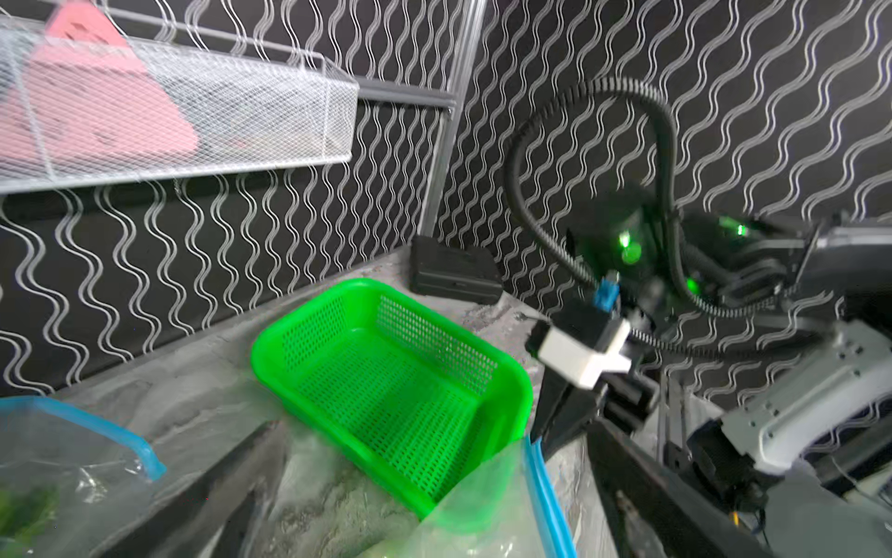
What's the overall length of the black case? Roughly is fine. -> I'd guess 0.23 metres.
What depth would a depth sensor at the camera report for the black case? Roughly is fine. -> I'd estimate 0.77 metres.
